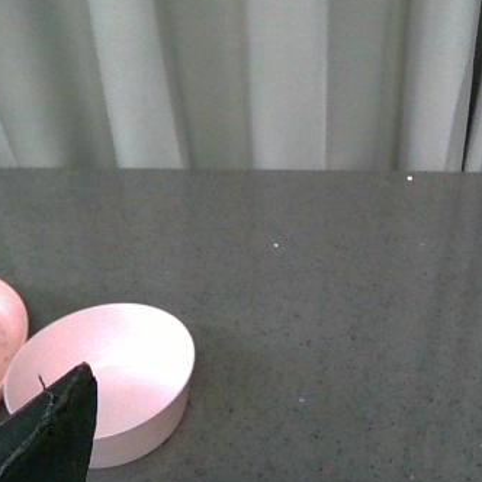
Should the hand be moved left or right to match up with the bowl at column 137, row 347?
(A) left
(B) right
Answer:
A
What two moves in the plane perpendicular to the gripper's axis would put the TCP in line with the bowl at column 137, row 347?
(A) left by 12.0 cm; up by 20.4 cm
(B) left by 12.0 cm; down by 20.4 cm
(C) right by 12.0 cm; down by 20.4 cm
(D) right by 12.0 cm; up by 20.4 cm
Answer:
B
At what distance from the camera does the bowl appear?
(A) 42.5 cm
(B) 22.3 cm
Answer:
A
